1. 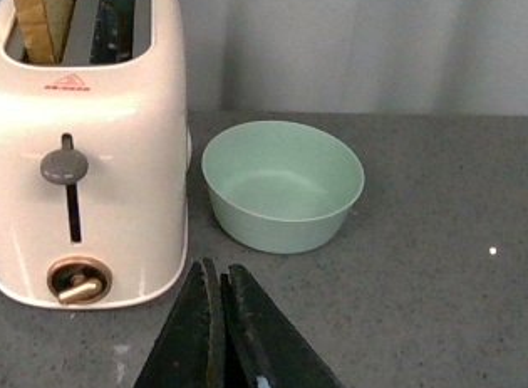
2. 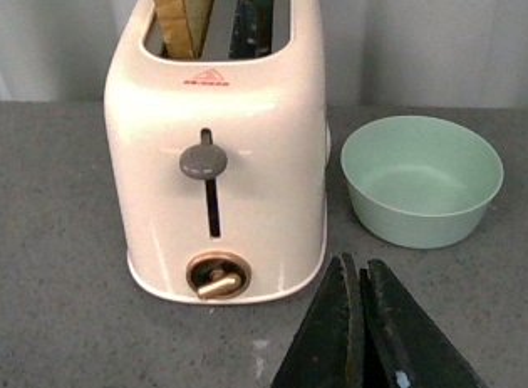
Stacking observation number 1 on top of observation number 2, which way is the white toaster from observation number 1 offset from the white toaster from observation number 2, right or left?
left
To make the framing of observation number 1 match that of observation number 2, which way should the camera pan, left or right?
left
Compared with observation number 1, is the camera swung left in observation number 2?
yes
